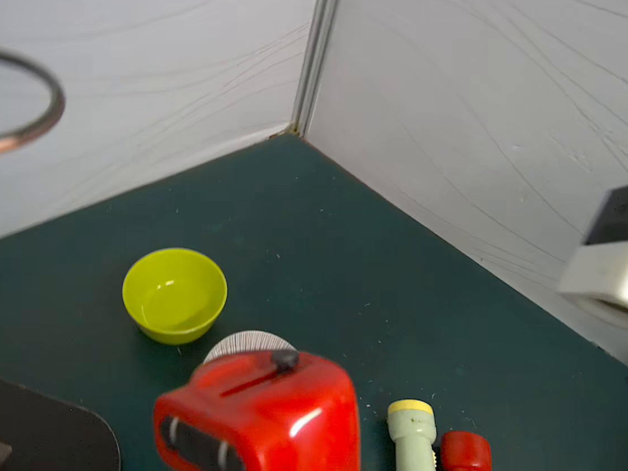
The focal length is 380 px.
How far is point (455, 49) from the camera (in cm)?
57.7
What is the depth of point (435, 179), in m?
0.683
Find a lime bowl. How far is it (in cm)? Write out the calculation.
Location: (173, 284)
Edge pixels: (137, 324), (214, 261)
Span in the image = √((214 − 137)² + (324 − 261)²) = 99 px
True span ≈ 10.9 cm
Depth = focal length × true span ÷ span in the image = 380 × 10.9 ÷ 99 = 41.8 cm
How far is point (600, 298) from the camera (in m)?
0.138
